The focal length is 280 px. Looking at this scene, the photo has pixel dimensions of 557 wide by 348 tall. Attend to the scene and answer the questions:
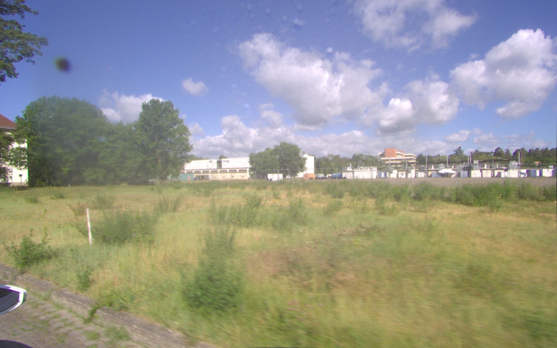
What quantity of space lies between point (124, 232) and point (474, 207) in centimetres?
1166

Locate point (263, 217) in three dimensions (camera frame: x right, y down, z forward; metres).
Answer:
(-0.44, 1.07, 8.42)

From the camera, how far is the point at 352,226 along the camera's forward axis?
778 cm

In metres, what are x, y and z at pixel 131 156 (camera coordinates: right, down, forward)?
(-19.76, -2.91, 38.16)

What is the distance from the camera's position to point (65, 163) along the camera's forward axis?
139 ft

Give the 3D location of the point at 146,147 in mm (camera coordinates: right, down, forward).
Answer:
(-17721, -4138, 38211)

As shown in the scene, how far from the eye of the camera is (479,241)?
624 centimetres

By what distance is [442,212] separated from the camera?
10414 mm

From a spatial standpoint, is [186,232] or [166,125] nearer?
[186,232]

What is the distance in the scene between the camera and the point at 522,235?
6335 millimetres

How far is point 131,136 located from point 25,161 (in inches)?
1283

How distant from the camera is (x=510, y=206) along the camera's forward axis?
34.8ft

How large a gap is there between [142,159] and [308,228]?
1306 inches

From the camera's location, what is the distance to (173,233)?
730 cm

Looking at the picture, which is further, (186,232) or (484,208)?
(484,208)

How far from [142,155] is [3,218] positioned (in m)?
26.8

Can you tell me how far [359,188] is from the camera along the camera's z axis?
15.6 m

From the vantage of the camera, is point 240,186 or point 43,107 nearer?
point 240,186

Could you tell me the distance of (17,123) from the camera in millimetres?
53115

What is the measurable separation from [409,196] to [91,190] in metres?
29.9

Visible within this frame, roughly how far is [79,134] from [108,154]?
5.00m

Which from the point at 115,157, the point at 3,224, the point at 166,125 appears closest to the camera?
the point at 3,224

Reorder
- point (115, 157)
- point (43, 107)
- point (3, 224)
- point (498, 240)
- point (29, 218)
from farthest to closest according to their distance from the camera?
point (43, 107), point (115, 157), point (29, 218), point (3, 224), point (498, 240)
